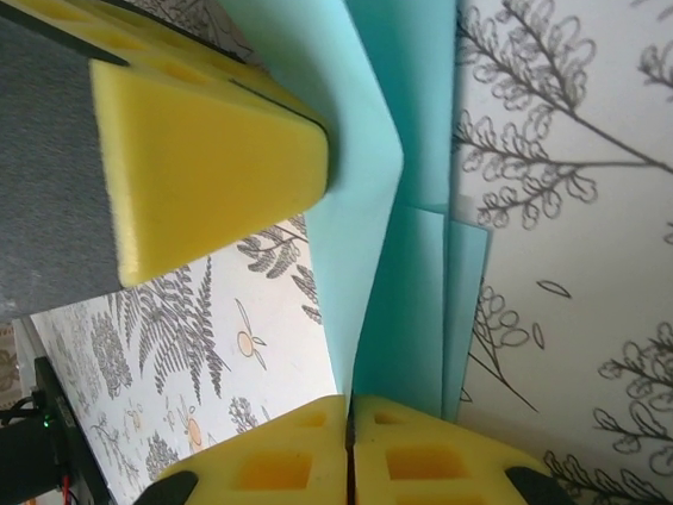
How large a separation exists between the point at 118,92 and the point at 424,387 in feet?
0.23

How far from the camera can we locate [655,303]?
0.06 meters

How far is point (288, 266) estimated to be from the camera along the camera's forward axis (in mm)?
117

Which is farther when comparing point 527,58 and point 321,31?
point 321,31

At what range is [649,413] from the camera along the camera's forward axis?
60 millimetres

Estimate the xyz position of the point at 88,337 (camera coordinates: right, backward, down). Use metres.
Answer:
(-0.161, -0.305, 0.055)

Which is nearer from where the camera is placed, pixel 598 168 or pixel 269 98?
pixel 598 168

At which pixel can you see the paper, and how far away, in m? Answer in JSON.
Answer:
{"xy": [400, 311], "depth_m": 0.087}

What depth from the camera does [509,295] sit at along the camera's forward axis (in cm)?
7.3

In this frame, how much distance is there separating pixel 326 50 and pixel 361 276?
4.4cm

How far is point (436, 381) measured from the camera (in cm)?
8.4

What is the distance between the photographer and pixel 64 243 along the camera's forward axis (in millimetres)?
74

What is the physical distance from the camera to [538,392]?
71 mm

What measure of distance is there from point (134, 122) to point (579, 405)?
3.00 inches

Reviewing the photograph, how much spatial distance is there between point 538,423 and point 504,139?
0.04 metres

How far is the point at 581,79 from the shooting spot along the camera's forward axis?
0.195ft

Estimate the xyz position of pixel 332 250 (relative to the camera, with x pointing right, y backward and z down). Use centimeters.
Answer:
(-0.1, -9.7, 0.0)
